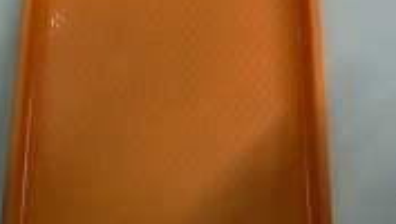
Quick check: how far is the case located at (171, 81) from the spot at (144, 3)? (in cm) 2.3 centimeters.
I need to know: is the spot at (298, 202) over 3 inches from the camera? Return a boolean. True
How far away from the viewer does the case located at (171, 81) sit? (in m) 0.128 meters.
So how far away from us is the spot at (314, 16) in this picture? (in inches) 5.2 inches.
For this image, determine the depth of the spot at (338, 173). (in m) 0.129 meters.
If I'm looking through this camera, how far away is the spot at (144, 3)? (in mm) 131 millimeters.
